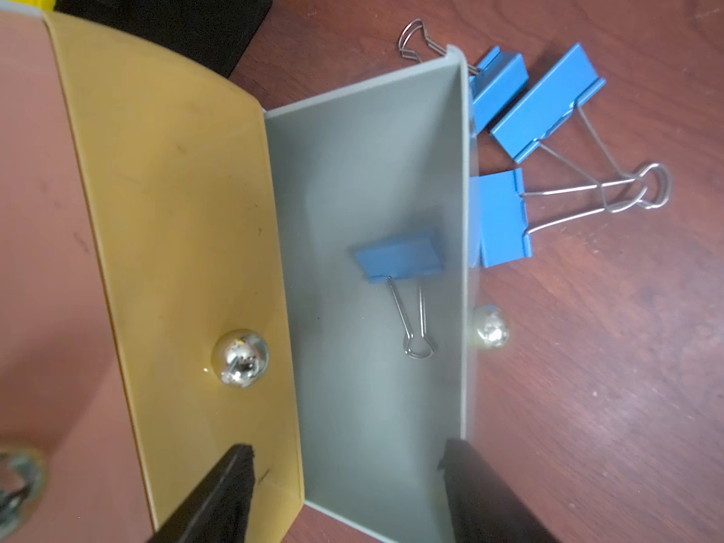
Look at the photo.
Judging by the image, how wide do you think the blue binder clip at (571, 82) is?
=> 25 mm
